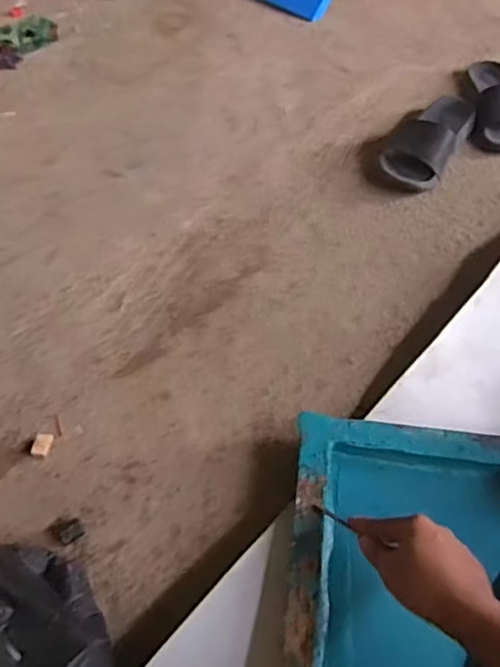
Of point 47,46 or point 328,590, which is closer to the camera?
point 328,590

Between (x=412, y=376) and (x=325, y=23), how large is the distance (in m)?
0.904

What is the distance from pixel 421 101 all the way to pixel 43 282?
744mm

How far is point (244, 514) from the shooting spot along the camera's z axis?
0.717 metres

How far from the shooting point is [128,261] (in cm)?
96.1

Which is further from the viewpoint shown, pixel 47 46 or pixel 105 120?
pixel 47 46

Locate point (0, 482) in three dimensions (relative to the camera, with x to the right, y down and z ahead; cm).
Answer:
(-28.9, 17.3, 74.9)

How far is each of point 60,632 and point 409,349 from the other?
1.669ft

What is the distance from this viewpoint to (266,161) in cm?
109.7

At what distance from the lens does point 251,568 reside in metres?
0.644

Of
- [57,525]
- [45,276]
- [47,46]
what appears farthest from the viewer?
[47,46]

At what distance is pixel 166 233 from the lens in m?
1.004

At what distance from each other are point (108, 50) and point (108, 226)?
19.32 inches

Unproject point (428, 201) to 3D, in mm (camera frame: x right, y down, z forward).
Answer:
(285, -211, 998)

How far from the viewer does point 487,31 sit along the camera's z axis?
130.5 cm

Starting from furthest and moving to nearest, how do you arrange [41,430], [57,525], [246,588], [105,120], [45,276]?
1. [105,120]
2. [45,276]
3. [41,430]
4. [57,525]
5. [246,588]

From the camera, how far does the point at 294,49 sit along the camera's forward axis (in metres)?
1.274

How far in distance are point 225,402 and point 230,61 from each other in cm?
76.6

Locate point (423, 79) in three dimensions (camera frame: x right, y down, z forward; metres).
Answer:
(0.337, -0.492, 1.213)

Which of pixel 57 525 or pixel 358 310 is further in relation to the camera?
pixel 358 310

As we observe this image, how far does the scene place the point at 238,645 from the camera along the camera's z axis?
604 millimetres

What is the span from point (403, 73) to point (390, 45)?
10.7 cm

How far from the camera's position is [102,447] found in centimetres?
77.9
